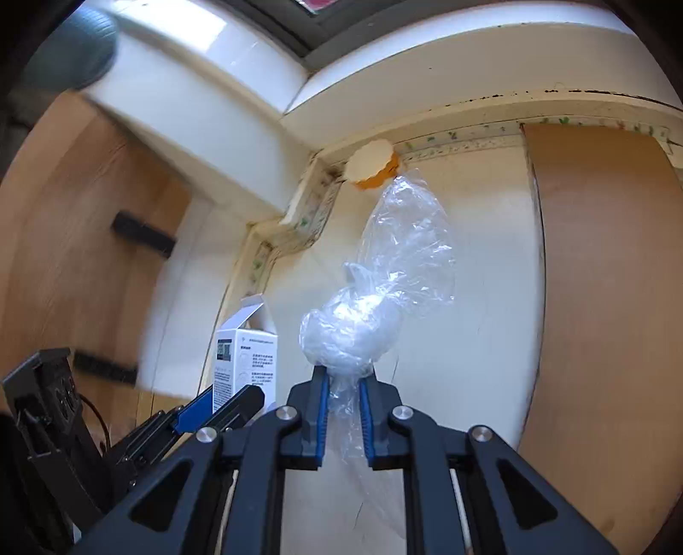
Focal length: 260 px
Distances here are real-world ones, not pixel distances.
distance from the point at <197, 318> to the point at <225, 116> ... 0.25 m
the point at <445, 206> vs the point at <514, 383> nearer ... the point at <514, 383>
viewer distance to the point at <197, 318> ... 0.31 m
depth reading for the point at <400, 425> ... 0.07 m
